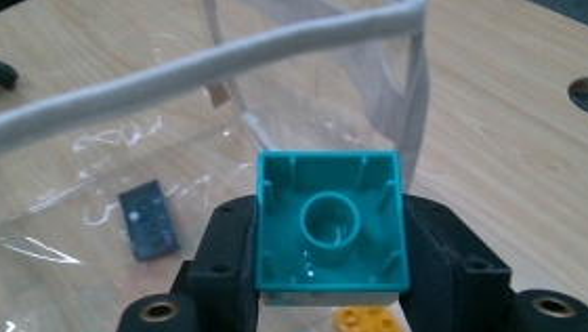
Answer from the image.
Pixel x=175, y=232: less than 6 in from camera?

No.

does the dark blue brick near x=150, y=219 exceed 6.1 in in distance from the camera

Yes.

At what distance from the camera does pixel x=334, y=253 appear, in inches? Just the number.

3.6

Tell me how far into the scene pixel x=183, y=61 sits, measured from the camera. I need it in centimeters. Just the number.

12.7

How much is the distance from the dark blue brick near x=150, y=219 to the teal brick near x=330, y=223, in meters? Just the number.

0.254

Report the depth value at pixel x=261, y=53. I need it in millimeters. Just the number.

134

